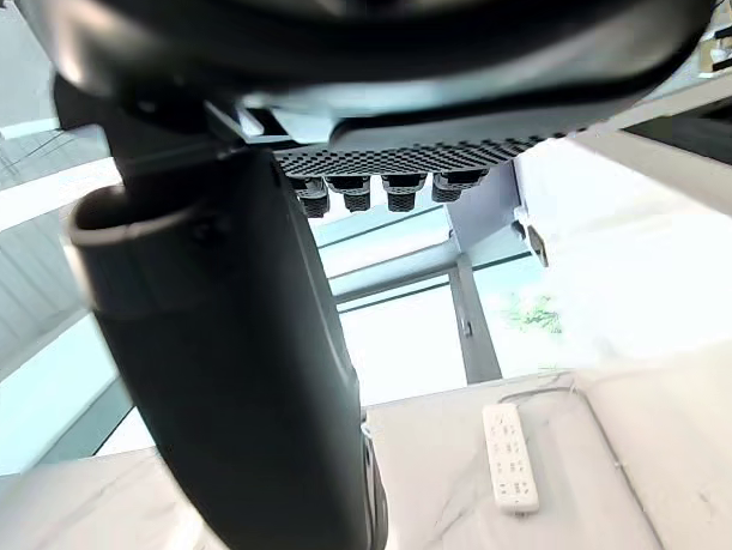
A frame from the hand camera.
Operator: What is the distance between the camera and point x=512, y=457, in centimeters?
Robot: It's 69.0 cm away.
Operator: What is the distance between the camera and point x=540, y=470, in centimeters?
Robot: It's 66.4 cm away.
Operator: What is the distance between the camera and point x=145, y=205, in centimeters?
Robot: It's 5.2 cm away.
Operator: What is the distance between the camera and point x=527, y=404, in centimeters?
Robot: It's 79.5 cm away.
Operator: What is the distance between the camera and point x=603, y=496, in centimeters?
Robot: It's 59.2 cm away.
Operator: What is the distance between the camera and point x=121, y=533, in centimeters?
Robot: It's 90.7 cm away.
